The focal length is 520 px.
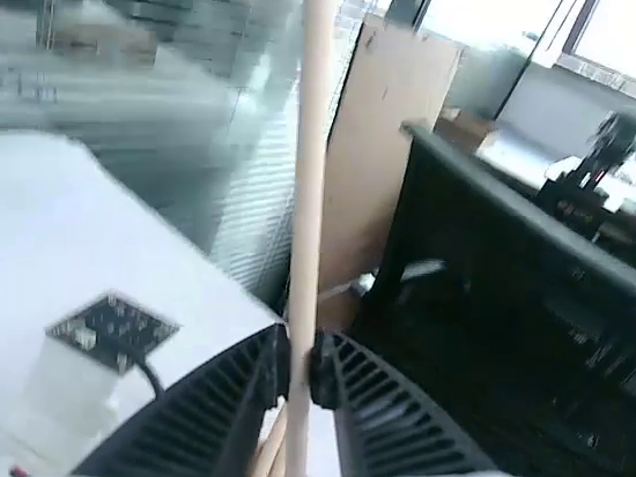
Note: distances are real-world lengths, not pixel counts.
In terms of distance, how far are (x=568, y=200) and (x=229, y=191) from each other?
75.9 centimetres

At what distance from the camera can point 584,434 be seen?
2.019ft

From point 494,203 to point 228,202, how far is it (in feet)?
2.29

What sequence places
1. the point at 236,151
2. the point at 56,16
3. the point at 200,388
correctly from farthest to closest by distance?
the point at 236,151
the point at 56,16
the point at 200,388

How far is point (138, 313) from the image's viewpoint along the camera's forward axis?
0.23 metres

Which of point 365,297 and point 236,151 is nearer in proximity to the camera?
point 365,297

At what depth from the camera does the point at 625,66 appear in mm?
1859

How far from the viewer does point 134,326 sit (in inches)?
8.89

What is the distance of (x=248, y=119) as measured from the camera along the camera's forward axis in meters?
1.04

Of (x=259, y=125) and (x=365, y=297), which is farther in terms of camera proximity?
(x=259, y=125)

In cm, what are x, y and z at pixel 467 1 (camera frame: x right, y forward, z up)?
(39.4, 139.8, 62.3)

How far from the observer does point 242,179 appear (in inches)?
43.90

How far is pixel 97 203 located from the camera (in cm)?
57.8

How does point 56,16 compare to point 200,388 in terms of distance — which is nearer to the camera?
point 200,388

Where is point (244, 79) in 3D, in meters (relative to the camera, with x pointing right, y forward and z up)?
(-0.137, 0.984, 0.298)

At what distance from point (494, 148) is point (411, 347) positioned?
104.7 centimetres

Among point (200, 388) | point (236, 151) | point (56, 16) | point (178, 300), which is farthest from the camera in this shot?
point (236, 151)

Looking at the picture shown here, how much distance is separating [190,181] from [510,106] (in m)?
1.42

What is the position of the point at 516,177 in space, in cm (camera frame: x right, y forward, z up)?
(53.9, 142.8, 16.6)

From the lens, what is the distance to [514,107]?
6.464 ft

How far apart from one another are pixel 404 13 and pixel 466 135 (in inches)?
18.99

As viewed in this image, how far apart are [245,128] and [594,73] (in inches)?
55.46

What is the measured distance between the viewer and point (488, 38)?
62.80 inches
